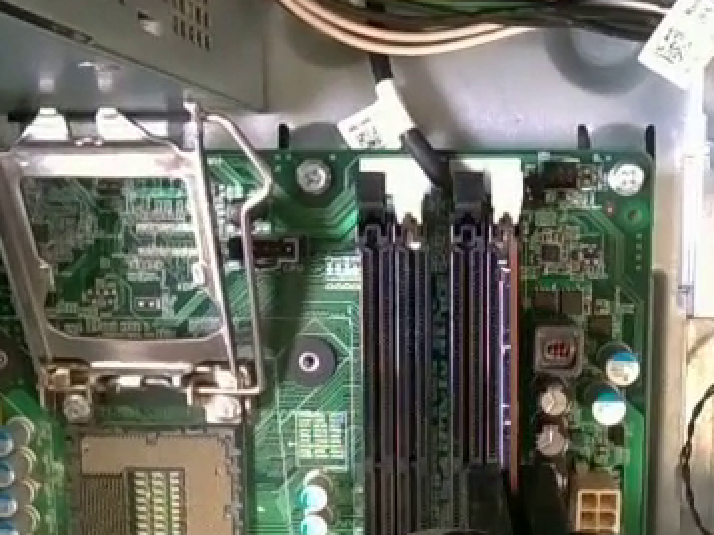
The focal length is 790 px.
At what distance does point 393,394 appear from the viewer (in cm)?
18.2

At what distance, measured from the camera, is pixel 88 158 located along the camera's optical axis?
16.5 centimetres

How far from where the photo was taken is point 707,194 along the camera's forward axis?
0.584 ft

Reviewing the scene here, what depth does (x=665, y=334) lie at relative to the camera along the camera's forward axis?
0.186 meters

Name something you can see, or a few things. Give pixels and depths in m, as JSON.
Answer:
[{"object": "square processor socket", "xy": [144, 514], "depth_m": 0.197}, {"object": "green motherboard", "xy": [316, 366], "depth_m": 0.188}, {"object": "long dark memory sockets", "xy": [413, 346], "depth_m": 0.173}]

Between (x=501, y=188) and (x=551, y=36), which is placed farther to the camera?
(x=551, y=36)

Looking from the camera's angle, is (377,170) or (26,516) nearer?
(377,170)

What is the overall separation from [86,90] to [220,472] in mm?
94

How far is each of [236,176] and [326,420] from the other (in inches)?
2.38

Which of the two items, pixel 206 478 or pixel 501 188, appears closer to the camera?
pixel 501 188

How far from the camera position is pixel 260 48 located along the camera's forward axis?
18.9cm

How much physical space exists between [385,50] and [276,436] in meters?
0.093

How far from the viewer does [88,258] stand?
7.58 inches

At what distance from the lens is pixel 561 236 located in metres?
0.178

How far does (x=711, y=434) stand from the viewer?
191mm

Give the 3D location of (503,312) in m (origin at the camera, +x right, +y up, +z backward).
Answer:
(0.031, -0.009, -0.162)

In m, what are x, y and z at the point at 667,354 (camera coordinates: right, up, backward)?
(0.076, -0.021, -0.186)

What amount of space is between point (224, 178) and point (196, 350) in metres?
0.040
